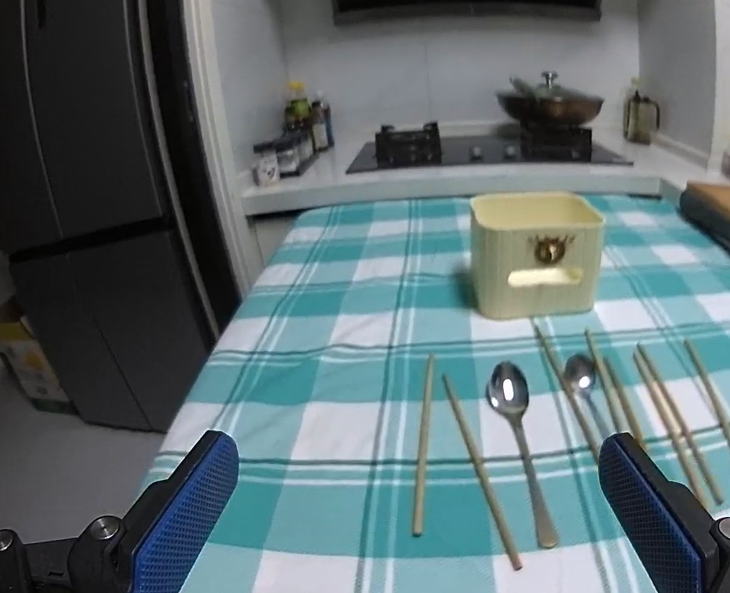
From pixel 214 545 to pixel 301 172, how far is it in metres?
0.987

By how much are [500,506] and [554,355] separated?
0.681 ft

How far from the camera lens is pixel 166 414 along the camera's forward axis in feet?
4.518

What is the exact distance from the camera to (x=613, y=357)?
0.428 meters

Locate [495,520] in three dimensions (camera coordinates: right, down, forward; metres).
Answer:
(0.098, 0.174, 0.289)

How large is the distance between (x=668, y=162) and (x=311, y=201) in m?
0.997

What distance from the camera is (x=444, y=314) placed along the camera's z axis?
556 millimetres

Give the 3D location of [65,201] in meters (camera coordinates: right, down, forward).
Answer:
(-0.883, -0.281, 1.013)

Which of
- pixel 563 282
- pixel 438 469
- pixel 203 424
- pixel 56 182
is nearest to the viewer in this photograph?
pixel 438 469

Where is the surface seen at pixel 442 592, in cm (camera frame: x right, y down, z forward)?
(4.8, 20.6, 24.4)

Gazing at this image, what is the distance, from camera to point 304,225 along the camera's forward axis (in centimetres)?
92.3

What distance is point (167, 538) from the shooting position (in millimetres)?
73

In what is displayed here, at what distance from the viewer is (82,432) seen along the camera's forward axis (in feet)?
4.892

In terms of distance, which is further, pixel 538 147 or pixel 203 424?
pixel 538 147

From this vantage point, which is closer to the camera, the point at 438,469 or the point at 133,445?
the point at 438,469

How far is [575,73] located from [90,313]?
5.970 ft

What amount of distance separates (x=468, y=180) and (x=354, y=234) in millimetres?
299

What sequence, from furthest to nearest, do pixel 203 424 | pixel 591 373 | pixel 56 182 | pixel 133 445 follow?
pixel 133 445, pixel 56 182, pixel 203 424, pixel 591 373

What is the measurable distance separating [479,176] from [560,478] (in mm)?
747

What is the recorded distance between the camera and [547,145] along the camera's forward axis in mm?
1087

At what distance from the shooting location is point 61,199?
1012 mm

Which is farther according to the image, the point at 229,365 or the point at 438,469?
the point at 229,365

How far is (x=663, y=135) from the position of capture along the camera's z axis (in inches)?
43.49
